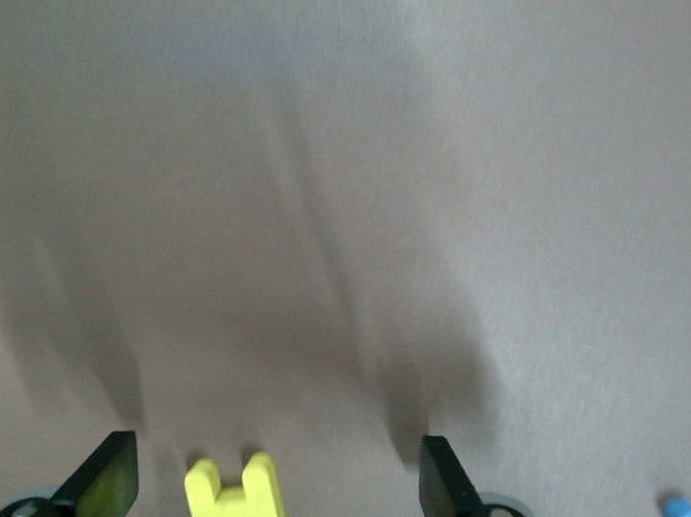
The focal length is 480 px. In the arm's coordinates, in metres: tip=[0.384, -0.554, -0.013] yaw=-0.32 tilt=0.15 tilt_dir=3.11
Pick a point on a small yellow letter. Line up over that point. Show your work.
Small yellow letter: pixel (220, 508)
Going straight down, the gripper lands at: (280, 459)
Offset right in the image ≈ -0.018 m
Offset up in the image ≈ -0.012 m
Image right, in the arm's axes = (cos(yaw), sin(yaw)) = (cos(-0.32), sin(-0.32)) = (0.949, -0.315)
Image up, in the arm's axes = (-sin(yaw), cos(yaw)) = (0.315, 0.949)
Move = offset right × image right + offset up × image up = -0.018 × (0.949, -0.315) + (-0.012) × (0.315, 0.949) = (-0.021, -0.006) m
New position = tip + move = (0.384, -0.554) + (-0.021, -0.006) = (0.363, -0.560) m
Distance to move = √((-0.021)² + (-0.006)²) = 0.022 m
Lined up before moving (within 0.02 m)? 0.022 ≥ 0.02, so no
